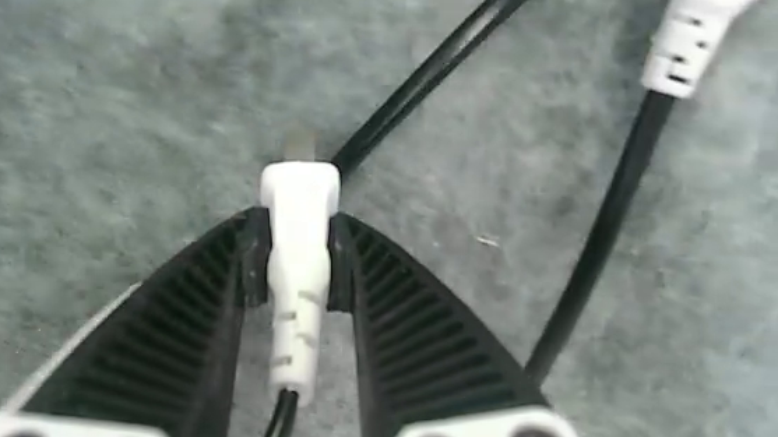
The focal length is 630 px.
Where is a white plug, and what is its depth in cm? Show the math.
Pixel: (298, 191)
Endpoints: (301, 162), (301, 405)
Apparent size = 405 - 162 = 243 px
Physical size: about 4.6 cm
Distance = focal length * physical size / apparent size = 630 * 4.6 / 243 = 11.9 cm
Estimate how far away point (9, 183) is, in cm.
13.6
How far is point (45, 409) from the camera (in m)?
0.077
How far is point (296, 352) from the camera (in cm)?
11.0
